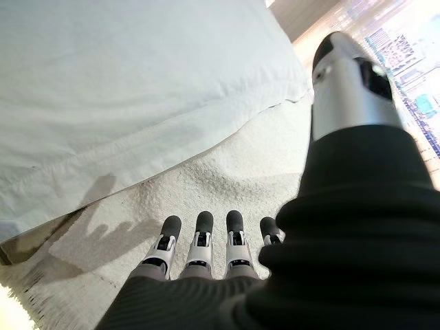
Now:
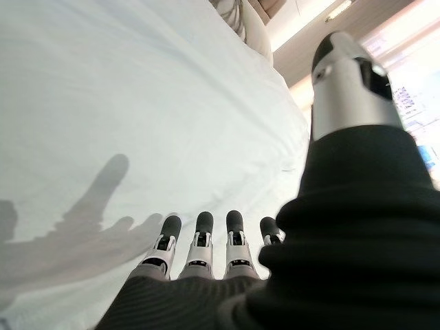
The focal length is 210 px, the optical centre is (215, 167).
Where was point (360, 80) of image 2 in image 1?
on the gripper
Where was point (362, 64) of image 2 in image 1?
on the gripper
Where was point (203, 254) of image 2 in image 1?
on the gripper
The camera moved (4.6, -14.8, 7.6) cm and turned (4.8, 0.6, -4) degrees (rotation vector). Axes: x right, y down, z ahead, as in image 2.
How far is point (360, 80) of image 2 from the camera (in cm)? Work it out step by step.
Match in image 1: it moves with the camera, so can't triangulate
Depth by eye ≈ 6.1 cm
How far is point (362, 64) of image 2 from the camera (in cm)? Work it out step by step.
Match in image 1: it moves with the camera, so can't triangulate
Depth by eye ≈ 6.3 cm
